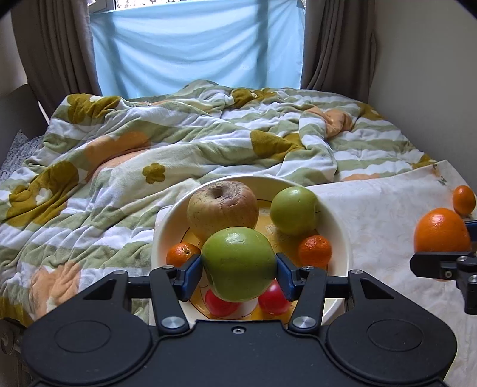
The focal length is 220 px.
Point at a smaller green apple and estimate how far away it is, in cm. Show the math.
Pixel: (294, 210)
Opposite edges: (292, 236), (296, 186)
Size in pixels = sqrt((296 - 292)^2 + (236 - 186)^2) = 50 px
True size: about 5.2 cm
Depth = focal length * true size / size in pixels = 220 * 5.2 / 50 = 22.9 cm
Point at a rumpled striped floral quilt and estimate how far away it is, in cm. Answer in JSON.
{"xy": [149, 143], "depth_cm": 68.8}
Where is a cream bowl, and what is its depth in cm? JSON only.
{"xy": [340, 238], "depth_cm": 20.9}
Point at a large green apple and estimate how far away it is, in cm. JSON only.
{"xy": [238, 263], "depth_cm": 11.9}
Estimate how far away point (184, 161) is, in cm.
59.5
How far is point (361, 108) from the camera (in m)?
0.915
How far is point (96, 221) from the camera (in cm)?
49.0
